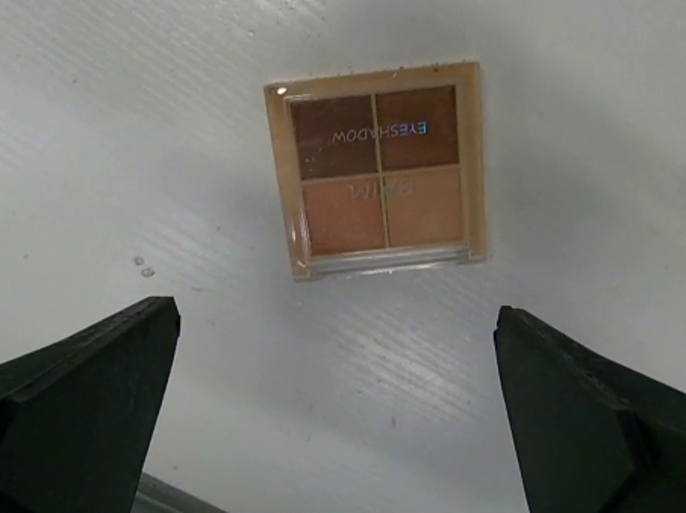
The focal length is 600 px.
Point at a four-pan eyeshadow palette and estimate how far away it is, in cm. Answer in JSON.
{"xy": [377, 150], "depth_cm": 19.7}
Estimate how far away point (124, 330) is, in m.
0.120
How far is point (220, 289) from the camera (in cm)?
21.8
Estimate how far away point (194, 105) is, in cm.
19.5
